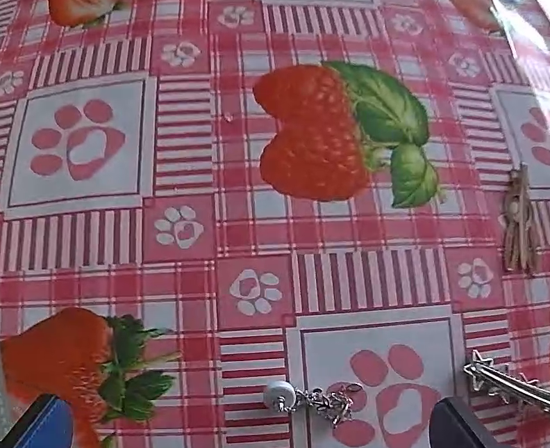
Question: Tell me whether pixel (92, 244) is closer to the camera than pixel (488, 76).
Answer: yes

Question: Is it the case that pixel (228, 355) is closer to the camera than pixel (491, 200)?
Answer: yes

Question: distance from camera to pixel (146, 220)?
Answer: 0.173 m

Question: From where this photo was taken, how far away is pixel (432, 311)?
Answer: 0.171 m

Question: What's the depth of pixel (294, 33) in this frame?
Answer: 0.217 m

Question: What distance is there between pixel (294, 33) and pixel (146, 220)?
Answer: 0.128 m

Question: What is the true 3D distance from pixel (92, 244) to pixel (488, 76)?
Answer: 0.231 m

